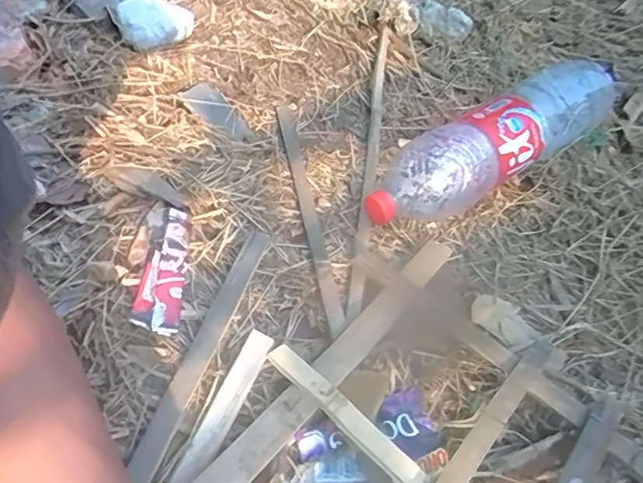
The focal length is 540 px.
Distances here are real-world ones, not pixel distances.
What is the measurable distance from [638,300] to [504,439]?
0.197m

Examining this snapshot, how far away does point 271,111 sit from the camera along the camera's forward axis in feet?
1.934

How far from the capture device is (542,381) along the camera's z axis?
0.415m

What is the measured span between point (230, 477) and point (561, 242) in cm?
39.1

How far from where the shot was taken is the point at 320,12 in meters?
0.727

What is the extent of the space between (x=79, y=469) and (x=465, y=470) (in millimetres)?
239

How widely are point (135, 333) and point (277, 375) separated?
4.56 inches

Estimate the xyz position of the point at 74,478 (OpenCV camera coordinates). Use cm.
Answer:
(-10.7, 10.3, 23.5)

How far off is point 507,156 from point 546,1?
493 millimetres

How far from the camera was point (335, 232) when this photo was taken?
52.0cm

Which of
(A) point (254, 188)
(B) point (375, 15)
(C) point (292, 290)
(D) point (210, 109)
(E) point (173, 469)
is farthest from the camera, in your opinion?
(B) point (375, 15)

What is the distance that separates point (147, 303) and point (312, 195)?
0.636 ft

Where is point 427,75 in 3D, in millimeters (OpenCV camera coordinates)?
(138, -216, 703)

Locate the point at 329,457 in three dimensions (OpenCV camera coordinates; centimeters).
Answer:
(0.6, 15.6, 39.2)

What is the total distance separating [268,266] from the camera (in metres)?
0.477

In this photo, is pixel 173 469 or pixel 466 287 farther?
pixel 466 287

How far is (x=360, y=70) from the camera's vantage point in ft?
2.251

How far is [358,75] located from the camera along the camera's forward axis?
2.248 ft

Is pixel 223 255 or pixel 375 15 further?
pixel 375 15

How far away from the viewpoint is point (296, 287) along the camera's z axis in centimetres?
47.4

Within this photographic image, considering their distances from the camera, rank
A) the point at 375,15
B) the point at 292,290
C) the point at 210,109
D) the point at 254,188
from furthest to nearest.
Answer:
the point at 375,15
the point at 210,109
the point at 254,188
the point at 292,290

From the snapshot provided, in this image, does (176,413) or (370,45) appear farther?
(370,45)

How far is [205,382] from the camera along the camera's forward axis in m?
0.406
